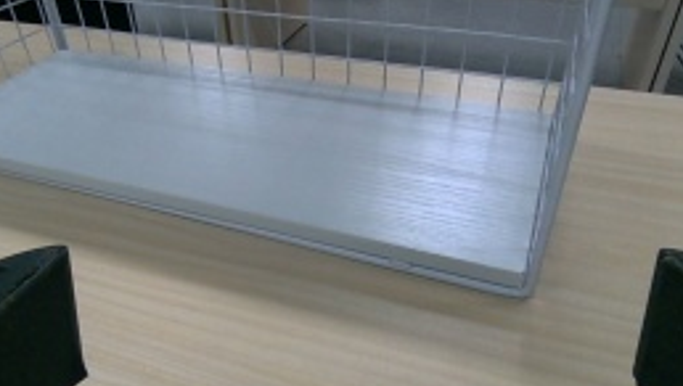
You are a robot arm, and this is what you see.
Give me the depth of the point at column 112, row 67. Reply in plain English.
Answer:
The estimated depth of the point at column 112, row 67 from the camera is 0.441m.
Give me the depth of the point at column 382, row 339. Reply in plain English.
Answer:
The estimated depth of the point at column 382, row 339 from the camera is 0.244m.
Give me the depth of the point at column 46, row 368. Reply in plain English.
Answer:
The estimated depth of the point at column 46, row 368 from the camera is 0.079m.
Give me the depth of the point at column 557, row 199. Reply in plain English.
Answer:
The estimated depth of the point at column 557, row 199 from the camera is 0.231m.
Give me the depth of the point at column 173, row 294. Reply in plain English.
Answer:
The estimated depth of the point at column 173, row 294 from the camera is 0.266m.
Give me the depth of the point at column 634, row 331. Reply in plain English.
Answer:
The estimated depth of the point at column 634, row 331 from the camera is 0.247m.
